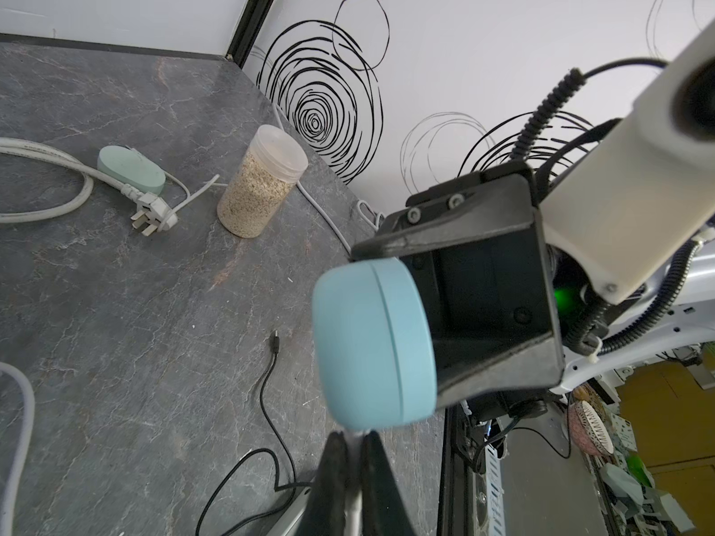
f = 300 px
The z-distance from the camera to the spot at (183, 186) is 0.373 metres.
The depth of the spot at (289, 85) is 0.680 metres.
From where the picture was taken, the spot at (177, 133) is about 0.417 metres away.
